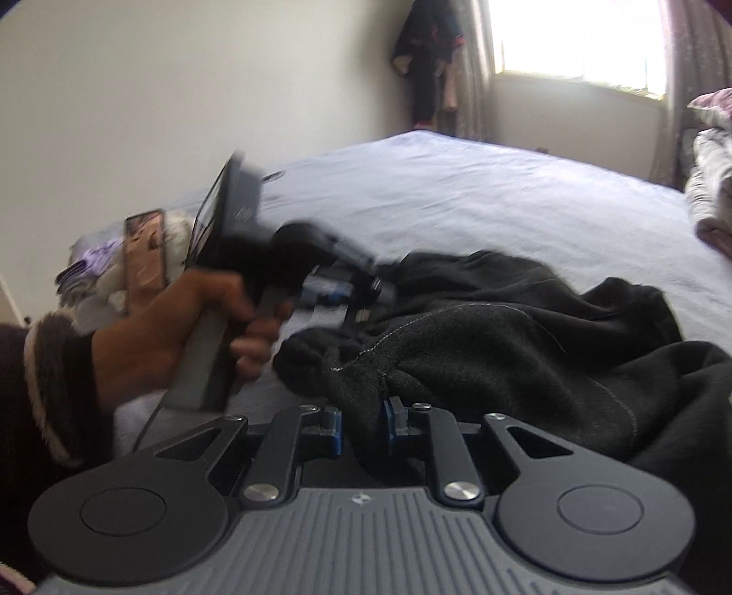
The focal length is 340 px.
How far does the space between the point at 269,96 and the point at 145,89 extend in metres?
0.73

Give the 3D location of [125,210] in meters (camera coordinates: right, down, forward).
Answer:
(-1.197, -0.504, 1.362)

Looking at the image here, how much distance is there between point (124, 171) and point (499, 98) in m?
2.54

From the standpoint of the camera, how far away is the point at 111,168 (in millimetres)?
1225

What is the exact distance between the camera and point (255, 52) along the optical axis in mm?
1433

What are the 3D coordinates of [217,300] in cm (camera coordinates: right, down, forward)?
(-9.6, -0.6, 21.1)

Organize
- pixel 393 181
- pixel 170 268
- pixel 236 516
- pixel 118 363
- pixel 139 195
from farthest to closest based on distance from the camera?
pixel 139 195, pixel 393 181, pixel 170 268, pixel 118 363, pixel 236 516

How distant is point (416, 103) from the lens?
227.9cm

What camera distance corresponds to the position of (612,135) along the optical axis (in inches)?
64.42

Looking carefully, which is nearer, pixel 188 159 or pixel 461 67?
pixel 188 159

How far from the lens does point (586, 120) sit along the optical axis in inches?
67.65

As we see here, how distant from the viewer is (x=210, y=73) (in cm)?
133.9

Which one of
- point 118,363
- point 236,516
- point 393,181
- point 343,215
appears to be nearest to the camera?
point 236,516

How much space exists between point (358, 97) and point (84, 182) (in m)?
1.80

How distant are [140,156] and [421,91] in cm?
199.4

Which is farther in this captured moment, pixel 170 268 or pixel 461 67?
pixel 461 67

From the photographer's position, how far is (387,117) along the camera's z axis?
7.463 ft

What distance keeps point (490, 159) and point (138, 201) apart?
1.64 metres

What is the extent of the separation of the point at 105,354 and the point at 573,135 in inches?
105.87

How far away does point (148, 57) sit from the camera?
1073 mm

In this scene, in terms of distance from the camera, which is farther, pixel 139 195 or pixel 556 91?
pixel 556 91

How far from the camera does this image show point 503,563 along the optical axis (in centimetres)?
3.7

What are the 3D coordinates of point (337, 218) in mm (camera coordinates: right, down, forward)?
(-50, -184, 663)
